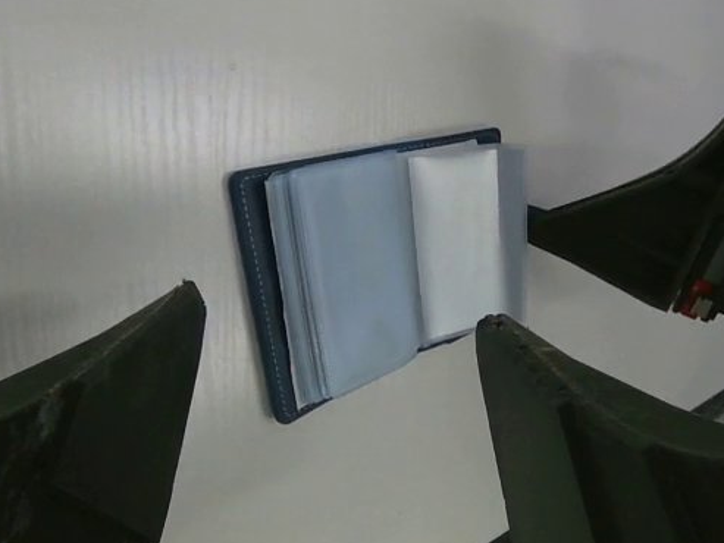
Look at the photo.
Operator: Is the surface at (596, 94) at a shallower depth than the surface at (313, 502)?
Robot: no
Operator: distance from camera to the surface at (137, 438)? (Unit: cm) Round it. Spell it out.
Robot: eleven centimetres
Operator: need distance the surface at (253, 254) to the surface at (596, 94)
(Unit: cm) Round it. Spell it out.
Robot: twenty-nine centimetres
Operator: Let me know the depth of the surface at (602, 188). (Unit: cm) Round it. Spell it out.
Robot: forty centimetres
